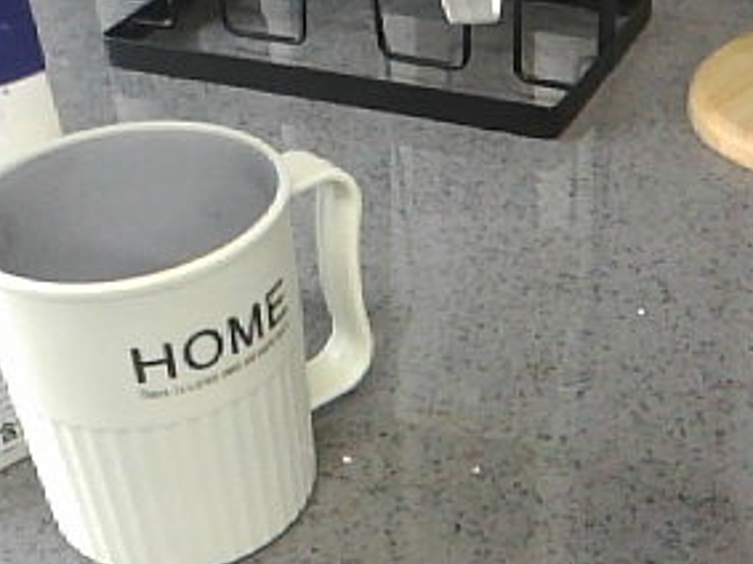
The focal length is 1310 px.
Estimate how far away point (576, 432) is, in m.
0.39
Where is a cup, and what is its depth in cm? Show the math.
Pixel: (129, 227)
Edge pixels: (122, 125), (273, 537)
Span in pixels = √((273 − 122)² + (537 − 125)²) = 439 px
Actual span ≈ 12.1 cm
Distance from the camera = focal length × actual span / span in pixels = 1310 × 12.1 / 439 = 36.1 cm
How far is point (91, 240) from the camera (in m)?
0.37
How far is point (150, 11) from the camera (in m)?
0.63
